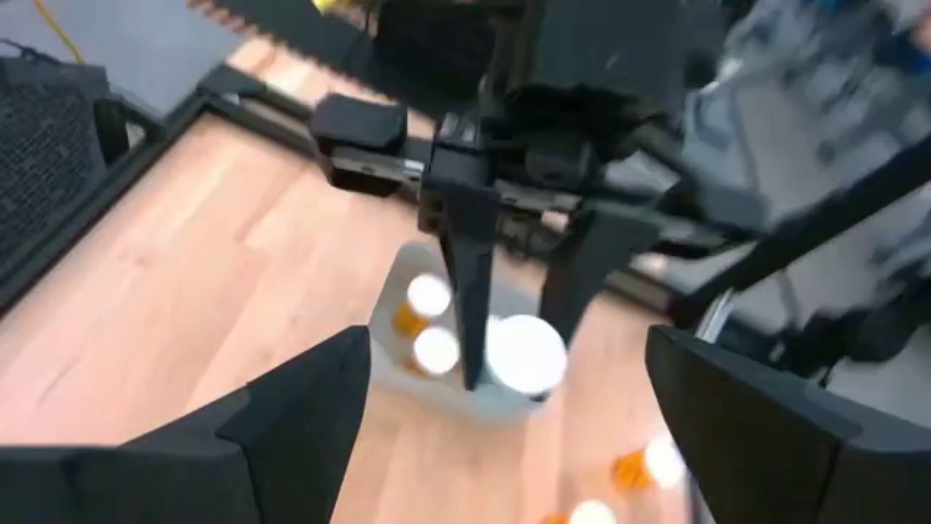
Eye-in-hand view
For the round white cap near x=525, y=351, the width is 0.03 m.
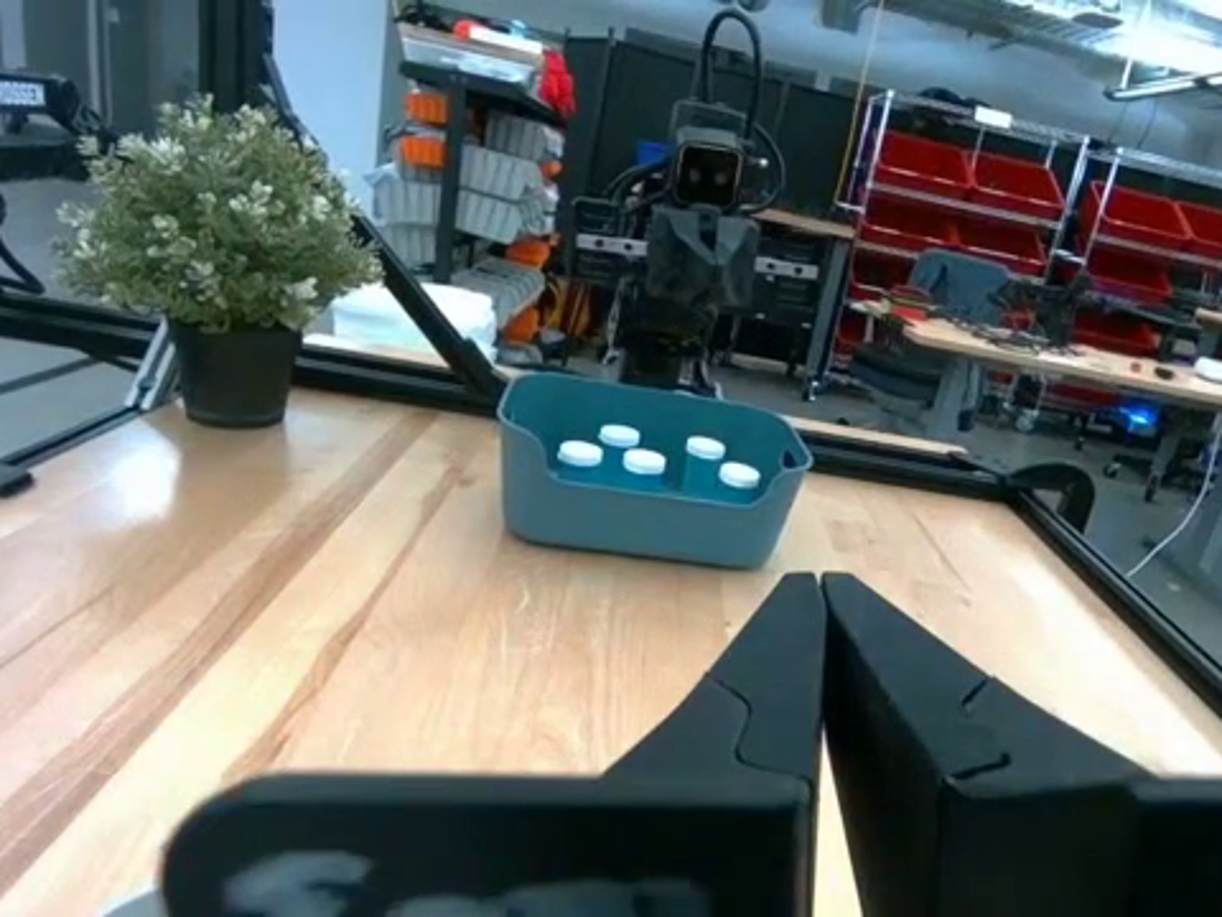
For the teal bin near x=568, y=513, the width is 0.18 m.
